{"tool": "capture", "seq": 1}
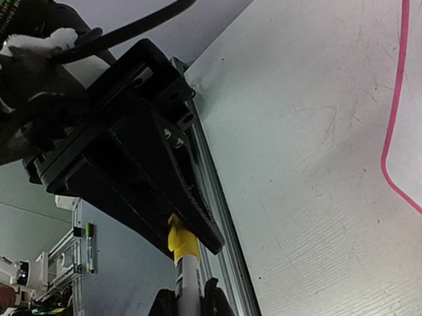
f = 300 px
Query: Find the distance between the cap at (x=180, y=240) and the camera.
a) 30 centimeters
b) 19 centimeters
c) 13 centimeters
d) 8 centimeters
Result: c) 13 centimeters
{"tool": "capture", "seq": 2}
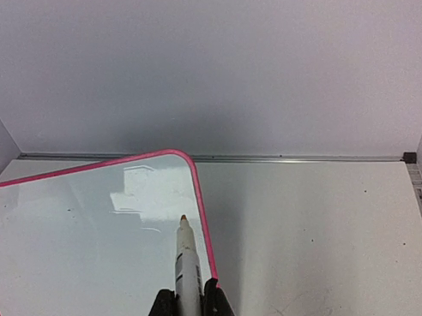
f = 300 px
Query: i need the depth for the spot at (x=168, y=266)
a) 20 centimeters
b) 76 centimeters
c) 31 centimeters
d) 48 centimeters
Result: c) 31 centimeters
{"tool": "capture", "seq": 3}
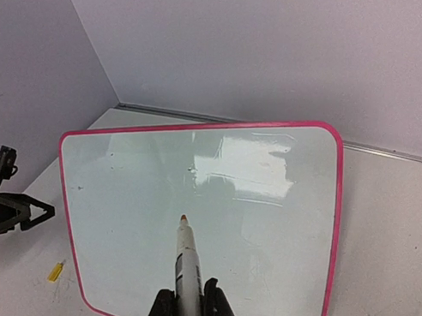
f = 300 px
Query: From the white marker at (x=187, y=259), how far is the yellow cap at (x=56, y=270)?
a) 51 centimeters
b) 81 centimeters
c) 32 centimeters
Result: a) 51 centimeters
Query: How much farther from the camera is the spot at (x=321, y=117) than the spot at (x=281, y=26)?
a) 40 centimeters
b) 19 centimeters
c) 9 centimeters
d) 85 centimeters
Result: c) 9 centimeters
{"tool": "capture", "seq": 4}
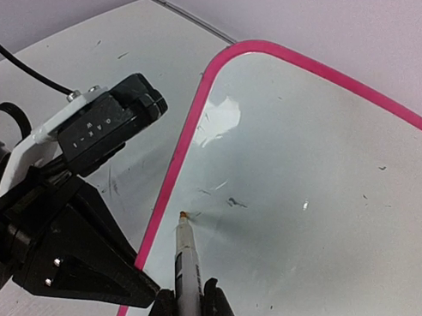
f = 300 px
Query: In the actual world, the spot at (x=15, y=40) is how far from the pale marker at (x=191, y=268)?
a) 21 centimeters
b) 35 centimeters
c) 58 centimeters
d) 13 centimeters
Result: c) 58 centimeters
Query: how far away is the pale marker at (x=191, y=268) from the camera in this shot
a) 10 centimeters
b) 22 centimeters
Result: a) 10 centimeters
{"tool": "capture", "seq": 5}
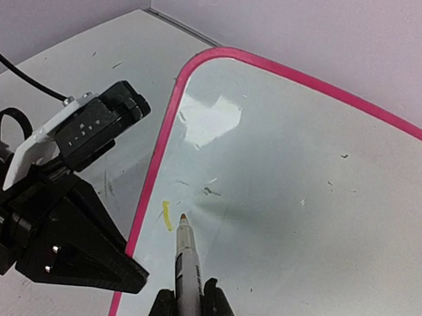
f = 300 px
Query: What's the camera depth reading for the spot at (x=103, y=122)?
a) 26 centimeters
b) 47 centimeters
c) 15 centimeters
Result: c) 15 centimeters
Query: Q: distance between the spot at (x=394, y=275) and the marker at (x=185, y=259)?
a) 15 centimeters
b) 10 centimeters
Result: a) 15 centimeters
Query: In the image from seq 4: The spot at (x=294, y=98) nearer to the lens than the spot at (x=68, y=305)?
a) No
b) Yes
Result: b) Yes
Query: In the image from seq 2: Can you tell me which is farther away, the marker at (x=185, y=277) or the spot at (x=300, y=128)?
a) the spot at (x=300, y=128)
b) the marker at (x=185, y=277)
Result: a) the spot at (x=300, y=128)
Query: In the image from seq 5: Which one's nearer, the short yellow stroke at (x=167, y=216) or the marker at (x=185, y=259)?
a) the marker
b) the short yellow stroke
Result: a) the marker
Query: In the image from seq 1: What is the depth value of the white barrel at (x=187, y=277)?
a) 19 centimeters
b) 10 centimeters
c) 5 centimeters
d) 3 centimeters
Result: b) 10 centimeters
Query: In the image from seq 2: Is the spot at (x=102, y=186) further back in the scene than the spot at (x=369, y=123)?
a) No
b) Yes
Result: a) No
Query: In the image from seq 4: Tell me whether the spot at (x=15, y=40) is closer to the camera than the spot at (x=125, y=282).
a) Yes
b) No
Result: b) No
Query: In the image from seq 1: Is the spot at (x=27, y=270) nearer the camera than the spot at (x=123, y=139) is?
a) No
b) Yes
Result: a) No
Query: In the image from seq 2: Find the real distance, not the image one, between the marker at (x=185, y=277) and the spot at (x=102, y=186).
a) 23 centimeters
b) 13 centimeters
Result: a) 23 centimeters
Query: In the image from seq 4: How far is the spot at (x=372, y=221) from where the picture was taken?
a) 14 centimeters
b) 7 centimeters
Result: a) 14 centimeters
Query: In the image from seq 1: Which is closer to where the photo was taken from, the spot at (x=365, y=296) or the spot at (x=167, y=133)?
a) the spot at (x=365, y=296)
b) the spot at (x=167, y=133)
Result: b) the spot at (x=167, y=133)
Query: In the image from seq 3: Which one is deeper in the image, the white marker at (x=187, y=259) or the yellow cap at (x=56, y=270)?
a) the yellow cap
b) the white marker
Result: a) the yellow cap
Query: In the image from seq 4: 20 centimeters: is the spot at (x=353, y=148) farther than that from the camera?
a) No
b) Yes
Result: a) No
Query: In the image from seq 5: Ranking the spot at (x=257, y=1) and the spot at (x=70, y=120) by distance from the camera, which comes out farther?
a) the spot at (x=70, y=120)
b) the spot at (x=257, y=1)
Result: b) the spot at (x=257, y=1)
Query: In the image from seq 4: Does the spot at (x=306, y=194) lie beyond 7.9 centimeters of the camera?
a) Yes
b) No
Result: a) Yes
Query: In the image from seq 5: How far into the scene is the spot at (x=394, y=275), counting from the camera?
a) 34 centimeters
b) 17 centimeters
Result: b) 17 centimeters
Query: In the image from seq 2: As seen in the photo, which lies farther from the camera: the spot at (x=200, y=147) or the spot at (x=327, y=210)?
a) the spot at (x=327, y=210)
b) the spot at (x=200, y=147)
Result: b) the spot at (x=200, y=147)
